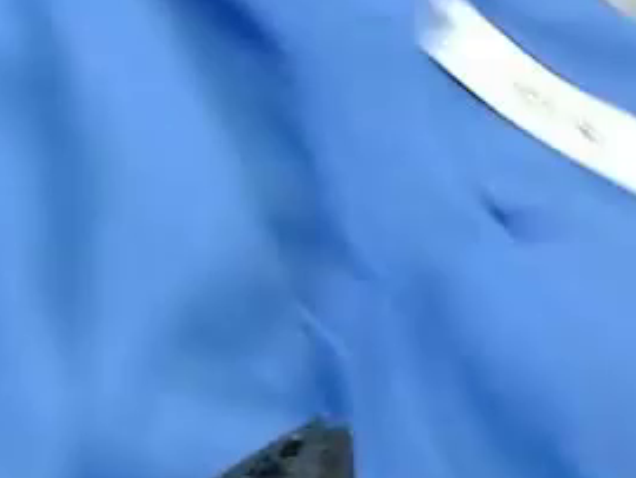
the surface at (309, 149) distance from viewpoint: 18.6 cm.
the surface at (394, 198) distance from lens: 18.7 cm.
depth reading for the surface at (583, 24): 18.4 cm.
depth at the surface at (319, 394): 19.0 cm.
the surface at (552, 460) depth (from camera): 18.9 cm.
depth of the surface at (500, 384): 18.8 cm.
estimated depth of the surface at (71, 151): 18.4 cm.
